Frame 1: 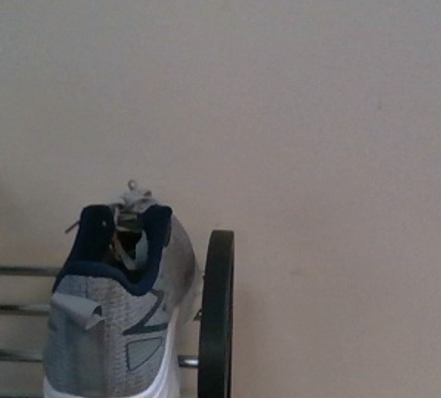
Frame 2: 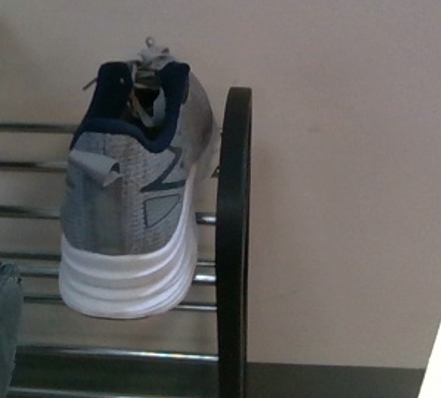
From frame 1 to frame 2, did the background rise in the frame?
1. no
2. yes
2. yes

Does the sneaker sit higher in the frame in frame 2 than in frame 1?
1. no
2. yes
2. yes

